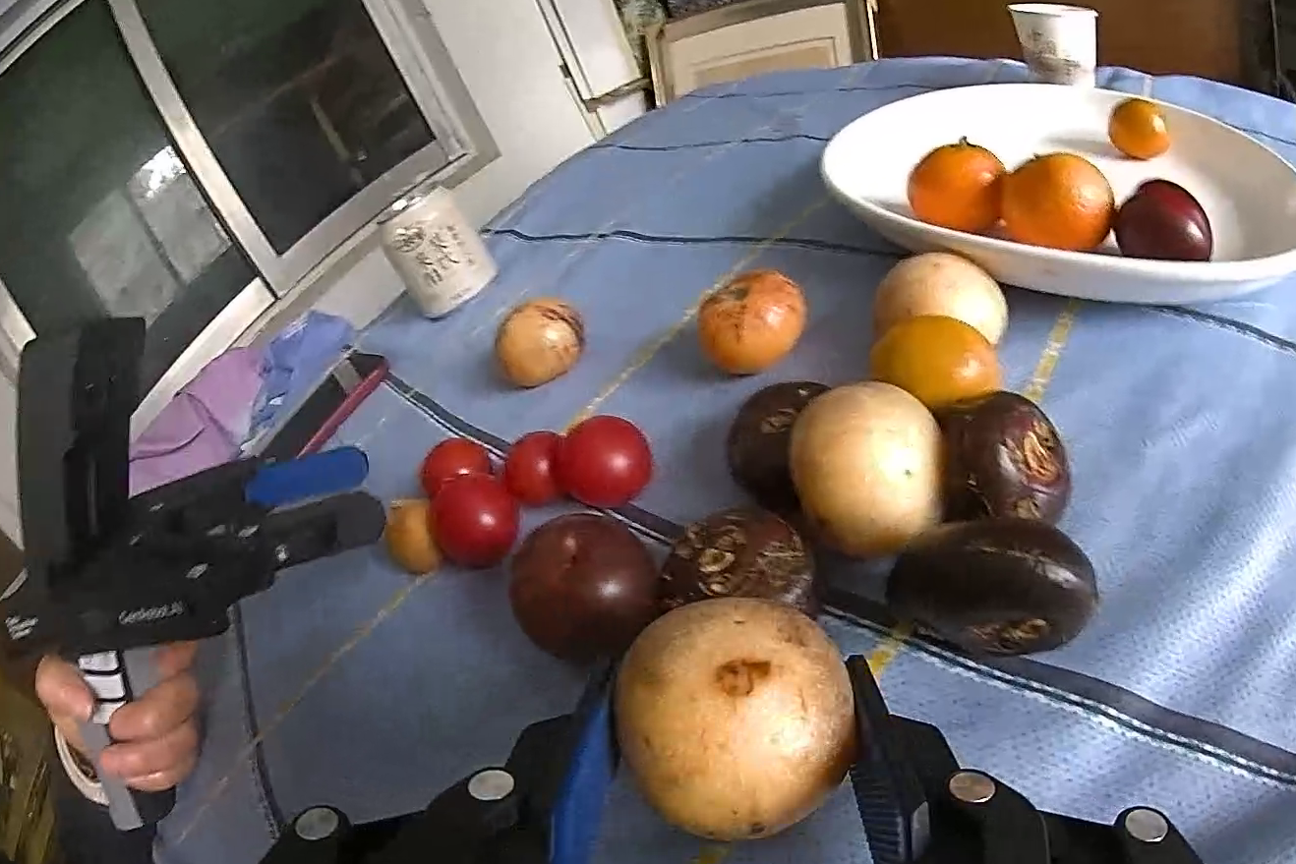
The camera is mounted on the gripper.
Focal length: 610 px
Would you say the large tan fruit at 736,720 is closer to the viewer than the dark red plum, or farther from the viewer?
closer
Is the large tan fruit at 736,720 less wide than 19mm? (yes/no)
No
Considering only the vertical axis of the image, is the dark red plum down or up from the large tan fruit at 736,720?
up
